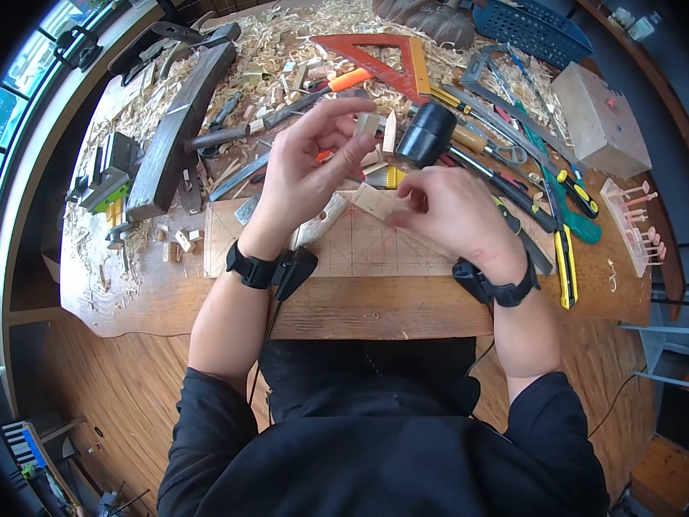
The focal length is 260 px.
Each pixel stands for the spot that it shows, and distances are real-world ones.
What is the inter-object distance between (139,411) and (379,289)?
201.4 centimetres

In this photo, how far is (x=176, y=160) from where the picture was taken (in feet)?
0.922

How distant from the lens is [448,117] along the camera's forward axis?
0.287 metres

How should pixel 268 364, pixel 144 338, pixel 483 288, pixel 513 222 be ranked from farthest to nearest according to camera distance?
1. pixel 144 338
2. pixel 268 364
3. pixel 513 222
4. pixel 483 288

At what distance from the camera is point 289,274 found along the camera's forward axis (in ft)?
0.974

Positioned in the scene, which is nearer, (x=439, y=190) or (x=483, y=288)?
(x=439, y=190)

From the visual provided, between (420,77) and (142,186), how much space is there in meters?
0.419

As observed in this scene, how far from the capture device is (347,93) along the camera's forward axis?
0.366 metres

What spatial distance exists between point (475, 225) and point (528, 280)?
87 millimetres

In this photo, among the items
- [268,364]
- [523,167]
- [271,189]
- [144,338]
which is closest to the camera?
[271,189]

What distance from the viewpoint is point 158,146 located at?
10.83 inches

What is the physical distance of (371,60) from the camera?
0.341 meters

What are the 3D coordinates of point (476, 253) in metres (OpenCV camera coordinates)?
(0.127, -0.006, 0.232)

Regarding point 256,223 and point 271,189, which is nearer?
point 271,189

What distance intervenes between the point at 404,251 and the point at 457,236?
0.102 metres

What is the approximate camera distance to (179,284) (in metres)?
0.373

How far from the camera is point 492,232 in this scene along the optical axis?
0.224 meters

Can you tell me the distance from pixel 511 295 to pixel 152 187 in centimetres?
42.6

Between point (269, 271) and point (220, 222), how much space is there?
5.72 inches

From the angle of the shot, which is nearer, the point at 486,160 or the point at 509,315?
the point at 509,315

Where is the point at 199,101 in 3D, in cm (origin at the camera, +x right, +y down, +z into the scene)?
(-22.5, -24.6, 30.9)

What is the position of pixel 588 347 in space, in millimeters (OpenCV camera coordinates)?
(1513, 526, 1032)

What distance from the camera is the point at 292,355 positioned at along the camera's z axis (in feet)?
1.762
